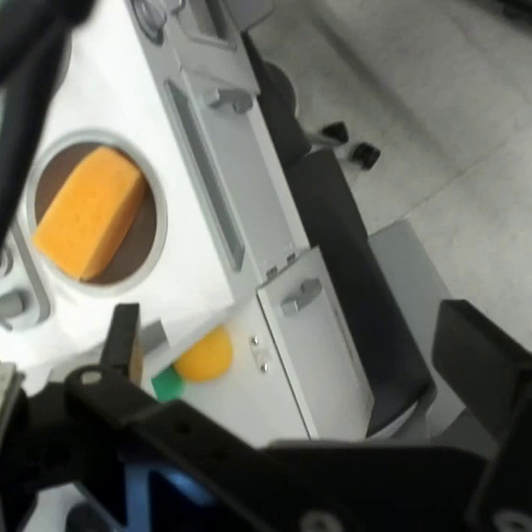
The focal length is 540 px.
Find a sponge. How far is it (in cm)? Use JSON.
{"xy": [86, 220], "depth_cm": 48.8}
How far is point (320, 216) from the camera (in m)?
0.85
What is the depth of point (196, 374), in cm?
59.3
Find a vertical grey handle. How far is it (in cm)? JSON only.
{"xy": [300, 300], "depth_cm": 61.4}
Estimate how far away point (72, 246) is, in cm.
49.5
